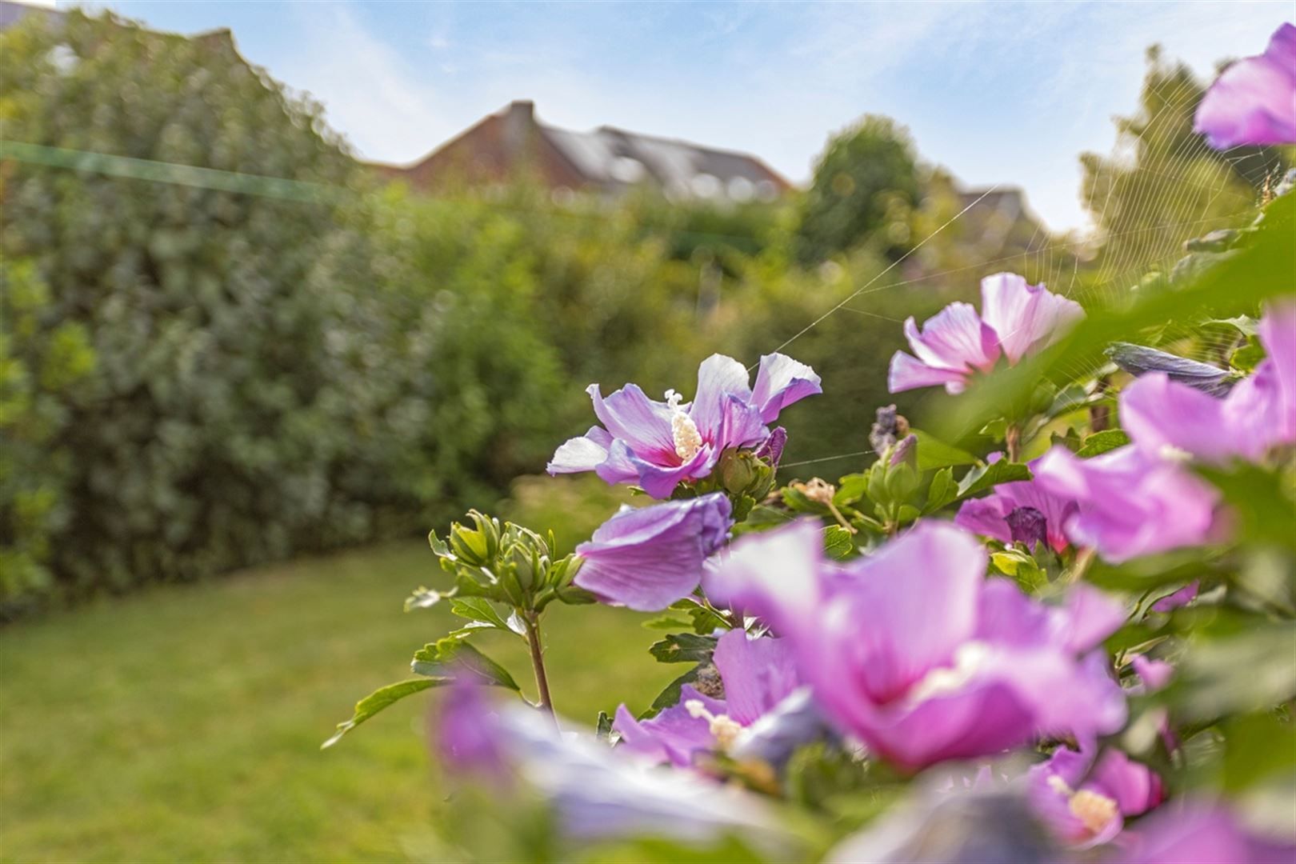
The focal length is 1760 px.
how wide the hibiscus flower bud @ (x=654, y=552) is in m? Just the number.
0.029
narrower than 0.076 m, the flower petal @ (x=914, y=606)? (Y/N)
Y.
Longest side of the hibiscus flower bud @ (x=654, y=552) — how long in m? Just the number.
0.049
